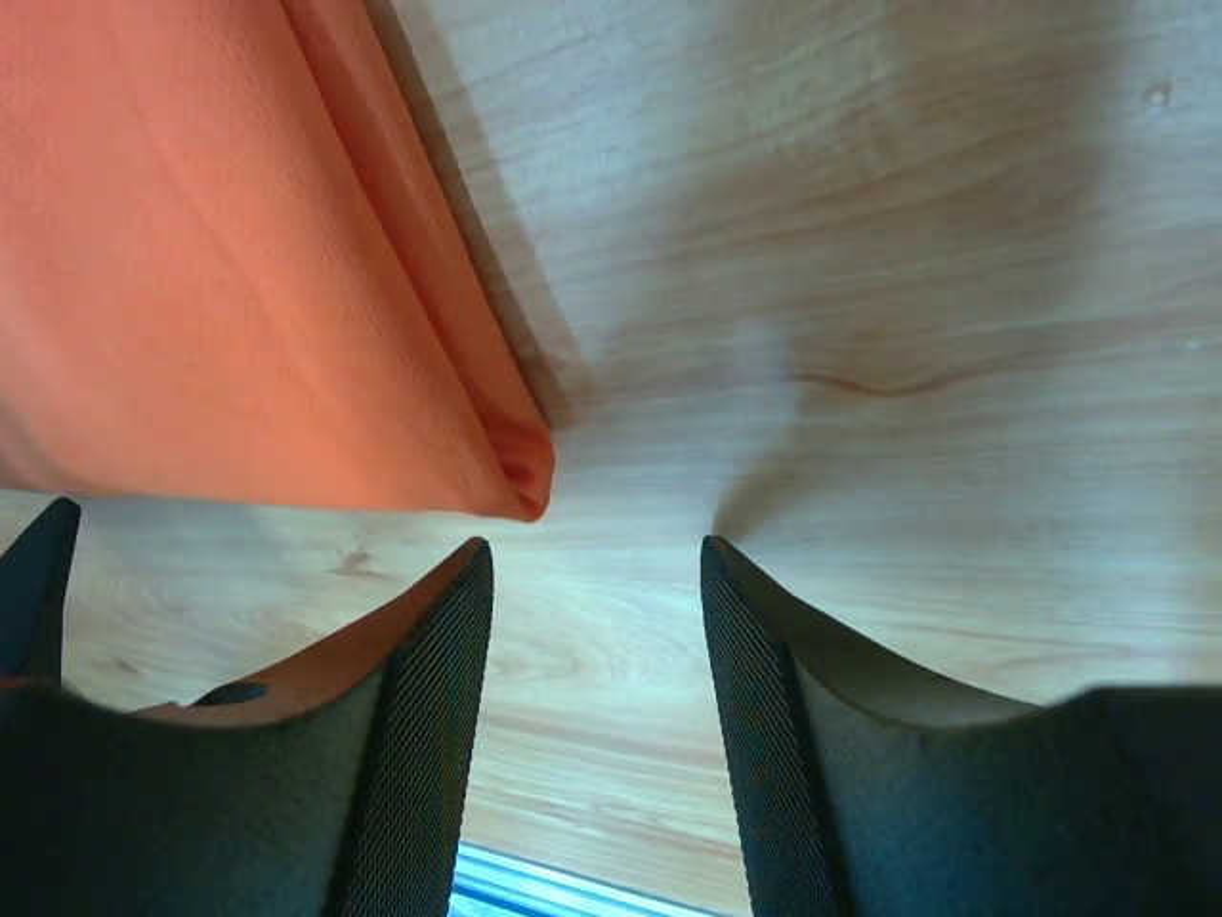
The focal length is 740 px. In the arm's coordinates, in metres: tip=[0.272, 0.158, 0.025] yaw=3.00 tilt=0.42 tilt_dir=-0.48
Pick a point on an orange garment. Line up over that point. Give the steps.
Orange garment: pixel (249, 316)
Going straight down, the gripper lands at: (618, 517)
Gap right in the image ≈ -0.065 m
Gap up in the image ≈ 0.044 m
Image right, in the arm's axes = (cos(yaw), sin(yaw)) = (cos(3.00), sin(3.00)) = (-0.990, 0.141)
Image up, in the arm's axes = (-sin(yaw), cos(yaw)) = (-0.141, -0.990)
Move = gap right * image right + gap up * image up = -0.065 * (-0.990, 0.141) + 0.044 * (-0.141, -0.990) = (0.058, -0.053) m
New position = tip + move = (0.272, 0.158) + (0.058, -0.053) = (0.330, 0.105) m
Length of the move = sqrt(0.058^2 + (-0.053)^2) = 0.079 m
Lined up already (within 0.02 m)? 0.079 >= 0.02, so no
